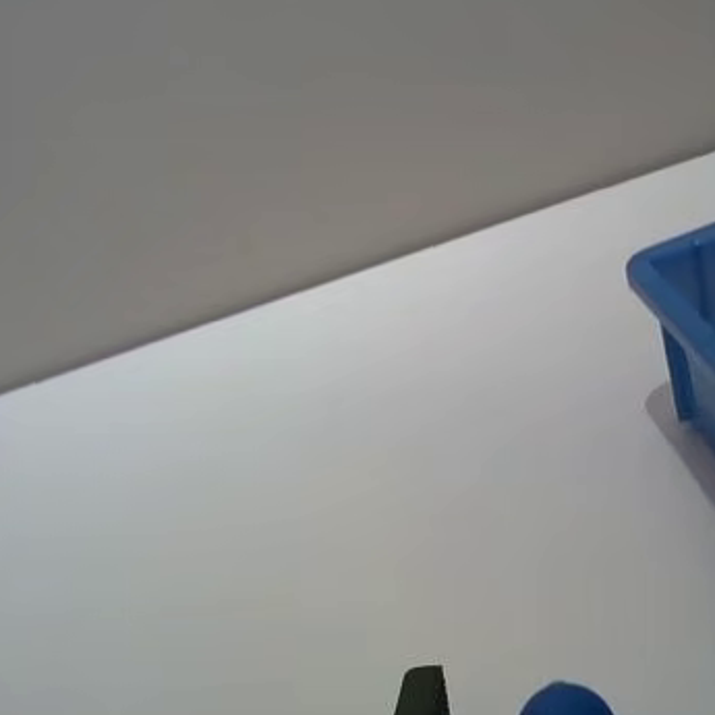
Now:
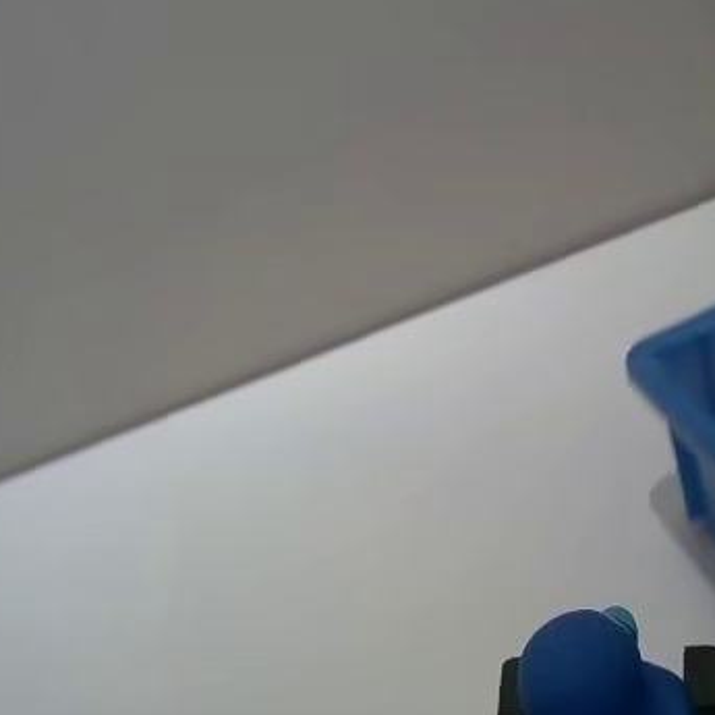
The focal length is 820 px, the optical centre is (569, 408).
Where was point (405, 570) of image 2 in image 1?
[418, 458]
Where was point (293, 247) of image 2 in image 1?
[326, 171]
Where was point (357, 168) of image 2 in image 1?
[389, 99]
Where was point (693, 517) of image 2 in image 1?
[682, 419]
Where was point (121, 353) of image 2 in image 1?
[163, 263]
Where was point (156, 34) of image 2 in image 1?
out of view
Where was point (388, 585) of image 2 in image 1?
[403, 470]
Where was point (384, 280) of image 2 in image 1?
[410, 208]
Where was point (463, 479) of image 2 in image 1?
[475, 384]
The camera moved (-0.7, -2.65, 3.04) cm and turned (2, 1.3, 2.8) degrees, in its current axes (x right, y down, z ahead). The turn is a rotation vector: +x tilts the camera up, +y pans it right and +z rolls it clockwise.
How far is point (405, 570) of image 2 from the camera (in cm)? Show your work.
Same point in image 1: (418, 458)
Lens distortion: small
Without the rotation = (418, 458) rotated by (-2, -1.3, -2.8) degrees = (402, 495)
Shift in y = 495 - 570 = -75 px
Pixels from centre = 495 - 408 = 87 px
Depth = (focal length * move down - pixels from centre * move ahead) / shift = (820 * (-2.65) - 87 * 3.04) / (-75) = (-2173 - 264.48) / (-75) = -2437.48 / (-75) = 32.5 cm
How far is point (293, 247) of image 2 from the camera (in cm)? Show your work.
Same point in image 1: (326, 171)
Lens distortion: small
Without the rotation = (326, 171) rotated by (-2, -1.3, -2.8) degrees = (297, 213)
Shift in y = 213 - 247 = -34 px
Pixels from centre = 213 - 408 = -195 px
Depth = (focal length * move down - pixels from centre * move ahead) / shift = (820 * (-2.65) - (-195) * 3.04) / (-34) = (-2173 - (-592.8)) / (-34) = -1580.2 / (-34) = 46.5 cm
